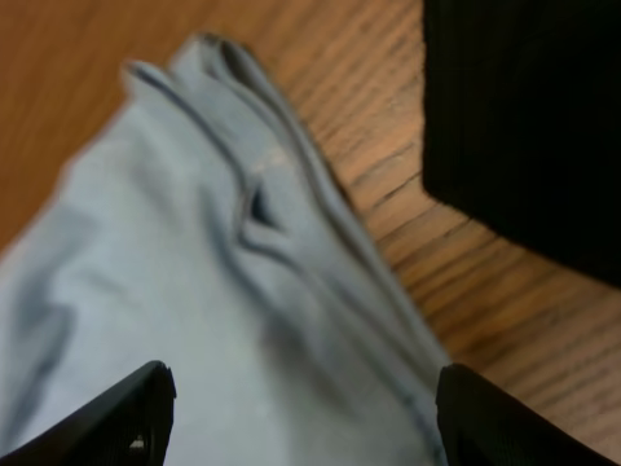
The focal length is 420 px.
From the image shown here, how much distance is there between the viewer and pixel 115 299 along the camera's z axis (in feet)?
0.56

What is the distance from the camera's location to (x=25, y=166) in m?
0.18

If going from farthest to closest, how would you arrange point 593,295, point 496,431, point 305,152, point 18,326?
1. point 18,326
2. point 305,152
3. point 593,295
4. point 496,431

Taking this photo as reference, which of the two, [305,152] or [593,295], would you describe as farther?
[305,152]

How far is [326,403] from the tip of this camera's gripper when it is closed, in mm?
54

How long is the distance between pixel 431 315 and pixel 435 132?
0.173ft

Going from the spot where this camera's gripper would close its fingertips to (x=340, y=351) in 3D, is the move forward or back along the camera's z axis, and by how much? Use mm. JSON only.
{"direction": "forward", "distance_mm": 43}

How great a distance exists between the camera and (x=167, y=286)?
0.16m

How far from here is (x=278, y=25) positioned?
12.8 cm

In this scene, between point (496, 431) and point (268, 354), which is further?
point (268, 354)

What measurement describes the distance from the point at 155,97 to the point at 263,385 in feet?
0.36

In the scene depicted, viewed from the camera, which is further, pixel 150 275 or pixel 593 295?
pixel 150 275

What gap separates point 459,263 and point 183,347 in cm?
10.8

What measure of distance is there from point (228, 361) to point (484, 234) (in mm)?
100

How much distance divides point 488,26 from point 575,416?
106 millimetres

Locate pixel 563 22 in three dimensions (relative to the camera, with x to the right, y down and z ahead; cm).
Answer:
(5.9, -4.9, 9.8)

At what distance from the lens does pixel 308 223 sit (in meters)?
0.14

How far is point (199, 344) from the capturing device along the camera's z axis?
6.27 inches

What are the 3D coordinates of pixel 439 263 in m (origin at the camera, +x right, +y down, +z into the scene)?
(0.037, 0.009, 0.122)

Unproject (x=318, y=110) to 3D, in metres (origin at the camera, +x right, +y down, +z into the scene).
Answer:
(0.003, -0.037, 0.128)

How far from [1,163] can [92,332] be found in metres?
0.09

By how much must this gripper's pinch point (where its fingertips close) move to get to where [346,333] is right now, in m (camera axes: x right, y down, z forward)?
(0.013, -0.002, 0.041)

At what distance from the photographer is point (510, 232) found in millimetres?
111

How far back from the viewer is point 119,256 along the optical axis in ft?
0.55

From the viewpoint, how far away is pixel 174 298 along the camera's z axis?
0.526 feet

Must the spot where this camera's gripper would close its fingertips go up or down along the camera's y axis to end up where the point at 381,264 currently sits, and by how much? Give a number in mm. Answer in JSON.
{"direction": "up", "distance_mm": 25}

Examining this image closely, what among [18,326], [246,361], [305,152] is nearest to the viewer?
[305,152]
